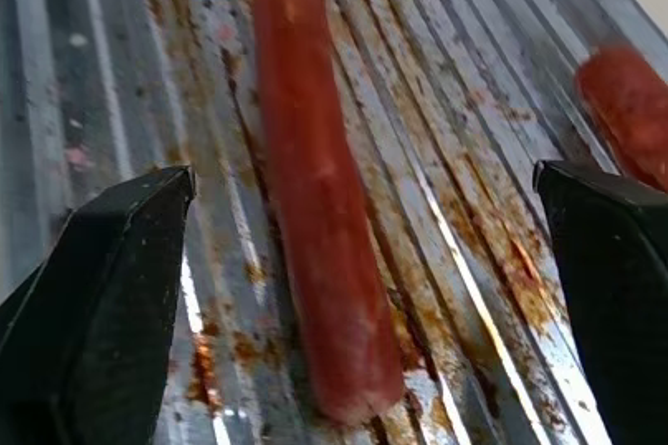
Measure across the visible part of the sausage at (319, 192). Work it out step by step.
True size ≈ 1.7 cm
Endpoints: (273, 203), (361, 184)
Apparent size = √((361 - 273)² + (203 - 184)²) = 90 px
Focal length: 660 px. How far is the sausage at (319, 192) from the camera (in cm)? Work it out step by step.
Distance = focal length × true size / apparent size = 660 × 1.7 / 90 = 12.5 cm
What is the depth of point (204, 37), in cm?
15.4
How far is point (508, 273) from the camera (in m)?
0.127
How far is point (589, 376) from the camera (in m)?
0.092
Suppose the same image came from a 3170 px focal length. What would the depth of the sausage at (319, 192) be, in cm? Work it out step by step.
Distance = focal length × true size / apparent size = 3170 × 1.7 / 90 = 59.9 cm
